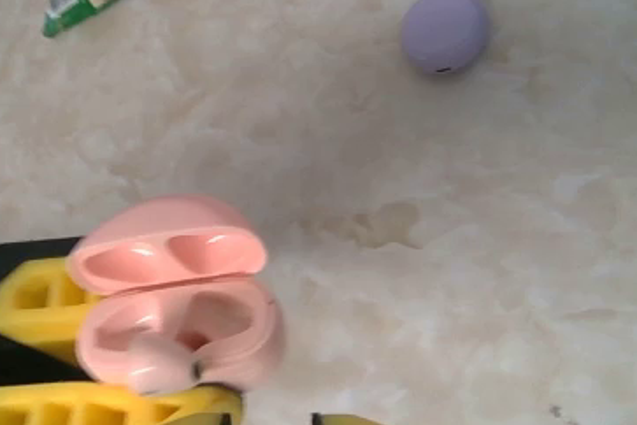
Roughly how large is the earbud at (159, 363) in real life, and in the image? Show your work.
Actual span ~ 1.4 cm
Opposite edges: (130, 363), (195, 363)
Span in pixels = 195 - 130 = 65 px
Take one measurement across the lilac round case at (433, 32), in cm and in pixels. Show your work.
Actual span ~ 4.8 cm
Opposite edges: (400, 39), (488, 21)
Span in pixels = sqrt((488 - 400)**2 + (39 - 21)**2) = 90 px
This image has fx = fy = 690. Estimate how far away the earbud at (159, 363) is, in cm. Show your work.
Distance from the camera = focal length * actual span / span in pixels = 690 * 1.4 / 65 = 14.9 cm
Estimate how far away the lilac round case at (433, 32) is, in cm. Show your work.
Distance from the camera = focal length * actual span / span in pixels = 690 * 4.8 / 90 = 36.8 cm
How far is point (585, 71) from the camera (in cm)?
34.6
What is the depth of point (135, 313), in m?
0.165
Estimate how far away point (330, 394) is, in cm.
36.9
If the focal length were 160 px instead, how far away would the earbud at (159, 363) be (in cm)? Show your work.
Distance from the camera = focal length * actual span / span in pixels = 160 * 1.4 / 65 = 3.4 cm
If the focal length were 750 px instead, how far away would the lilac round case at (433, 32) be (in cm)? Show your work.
Distance from the camera = focal length * actual span / span in pixels = 750 * 4.8 / 90 = 40.0 cm
